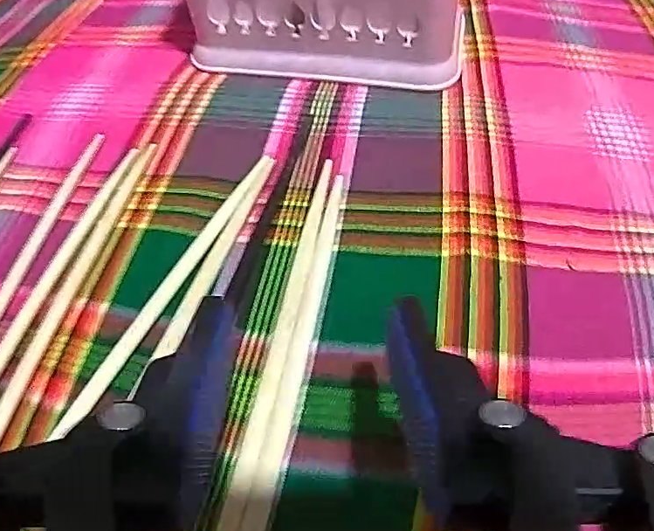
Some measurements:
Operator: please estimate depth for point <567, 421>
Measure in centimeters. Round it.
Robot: 15 centimeters.
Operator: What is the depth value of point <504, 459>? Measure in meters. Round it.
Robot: 0.08 meters.
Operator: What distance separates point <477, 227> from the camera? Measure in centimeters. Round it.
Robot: 19 centimeters.
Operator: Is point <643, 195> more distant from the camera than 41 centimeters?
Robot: No.
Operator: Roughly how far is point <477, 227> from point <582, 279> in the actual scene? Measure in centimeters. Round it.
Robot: 4 centimeters.
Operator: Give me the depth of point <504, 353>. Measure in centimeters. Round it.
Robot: 16 centimeters.
